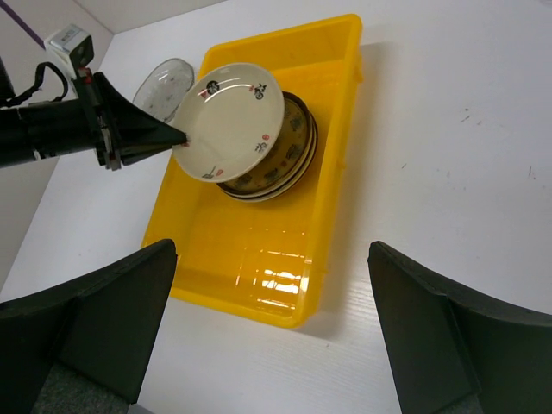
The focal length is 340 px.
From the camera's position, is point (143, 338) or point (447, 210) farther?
point (447, 210)

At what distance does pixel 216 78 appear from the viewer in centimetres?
42.1

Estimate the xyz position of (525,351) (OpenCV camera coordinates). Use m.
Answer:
(0.038, 0.023, 0.052)

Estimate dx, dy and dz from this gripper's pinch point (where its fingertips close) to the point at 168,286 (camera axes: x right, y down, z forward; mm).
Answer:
(-42, 15, -8)

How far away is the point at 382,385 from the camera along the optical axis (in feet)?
1.022

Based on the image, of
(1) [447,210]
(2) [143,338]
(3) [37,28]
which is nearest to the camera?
(2) [143,338]

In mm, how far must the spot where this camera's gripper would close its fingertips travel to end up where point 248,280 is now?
280

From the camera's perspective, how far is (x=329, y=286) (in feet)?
1.206

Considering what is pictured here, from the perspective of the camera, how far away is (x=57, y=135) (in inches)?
13.78

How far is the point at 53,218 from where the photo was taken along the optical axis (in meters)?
0.678

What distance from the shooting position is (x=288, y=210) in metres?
0.423

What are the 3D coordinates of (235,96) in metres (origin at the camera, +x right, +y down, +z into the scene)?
(-0.060, -0.132, 0.413)

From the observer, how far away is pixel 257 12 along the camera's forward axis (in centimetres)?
60.1

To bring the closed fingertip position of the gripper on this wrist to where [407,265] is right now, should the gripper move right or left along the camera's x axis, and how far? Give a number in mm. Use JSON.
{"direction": "right", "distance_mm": 46}

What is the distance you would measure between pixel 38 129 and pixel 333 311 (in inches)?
14.01

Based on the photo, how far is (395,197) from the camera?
0.368m

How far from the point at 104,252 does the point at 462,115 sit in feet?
1.843

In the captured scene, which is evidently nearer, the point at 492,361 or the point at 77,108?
the point at 492,361

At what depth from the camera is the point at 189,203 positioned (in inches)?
19.04

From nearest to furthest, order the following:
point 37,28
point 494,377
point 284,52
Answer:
point 494,377 → point 284,52 → point 37,28

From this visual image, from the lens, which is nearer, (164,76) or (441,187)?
(441,187)

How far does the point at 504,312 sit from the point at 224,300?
0.316 m

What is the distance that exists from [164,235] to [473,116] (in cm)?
40.0

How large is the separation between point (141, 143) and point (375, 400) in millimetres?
362

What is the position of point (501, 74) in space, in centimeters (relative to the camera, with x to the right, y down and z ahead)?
(23.4, -14.0, 36.0)

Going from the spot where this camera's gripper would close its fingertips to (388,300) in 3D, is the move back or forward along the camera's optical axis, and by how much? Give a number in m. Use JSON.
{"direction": "back", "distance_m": 0.029}
